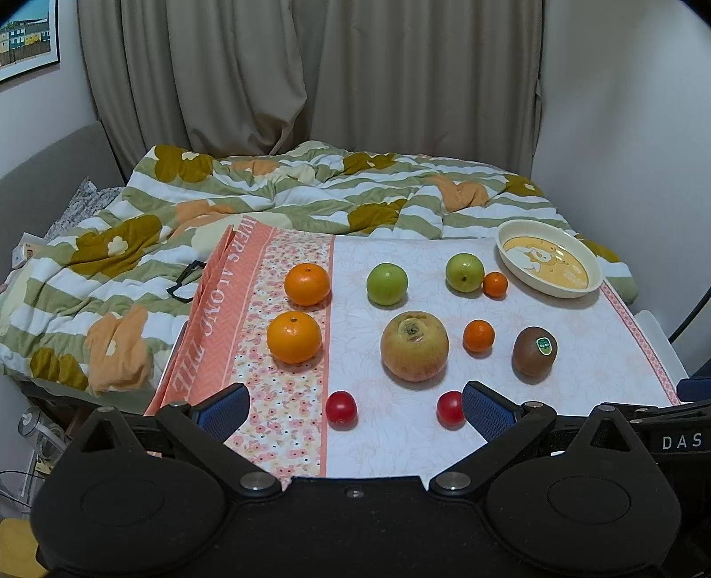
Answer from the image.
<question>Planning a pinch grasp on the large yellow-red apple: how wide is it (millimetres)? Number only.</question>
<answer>70</answer>
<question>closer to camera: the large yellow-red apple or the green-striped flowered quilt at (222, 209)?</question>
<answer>large yellow-red apple</answer>
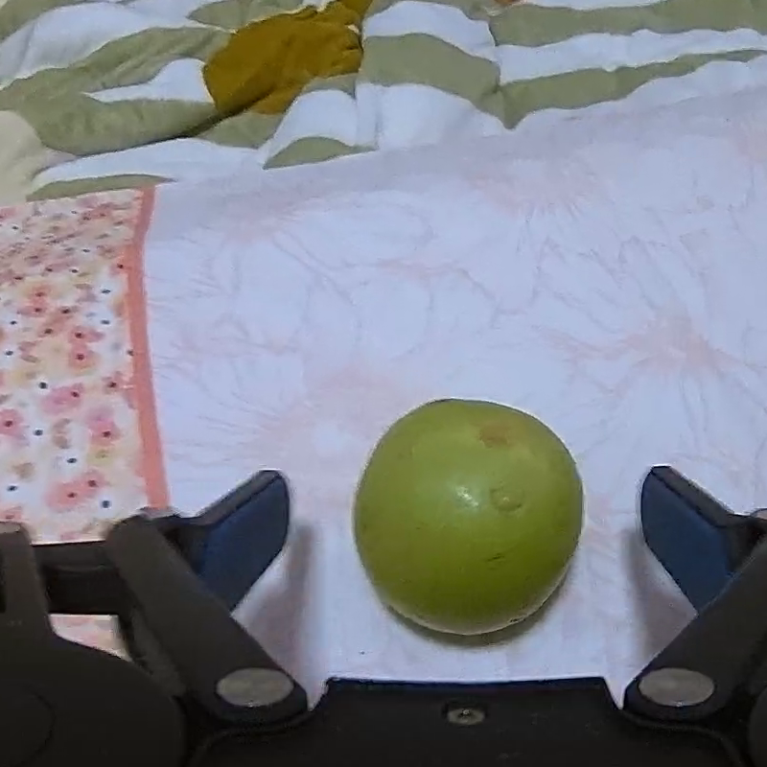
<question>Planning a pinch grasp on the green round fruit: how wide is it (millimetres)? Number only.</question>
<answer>50</answer>
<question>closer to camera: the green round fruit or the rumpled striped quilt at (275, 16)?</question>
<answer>green round fruit</answer>
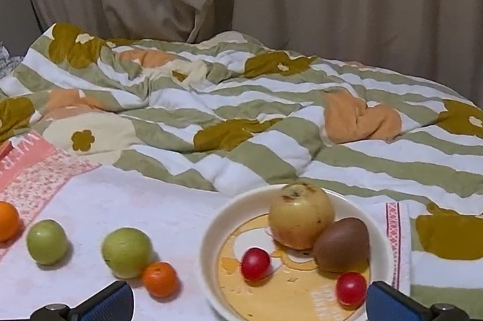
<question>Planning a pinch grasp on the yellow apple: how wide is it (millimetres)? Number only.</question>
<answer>64</answer>
